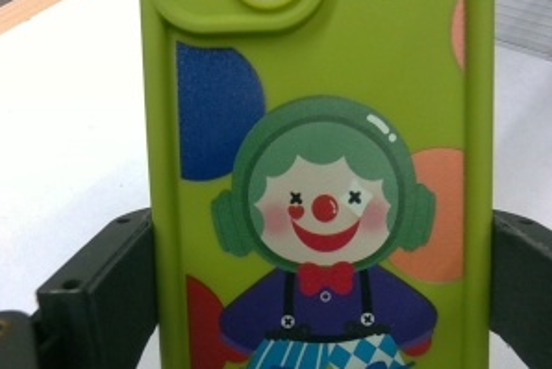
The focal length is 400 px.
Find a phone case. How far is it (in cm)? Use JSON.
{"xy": [319, 76], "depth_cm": 7.6}
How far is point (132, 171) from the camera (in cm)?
21.9
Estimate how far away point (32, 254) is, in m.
0.19
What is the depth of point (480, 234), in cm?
7.8
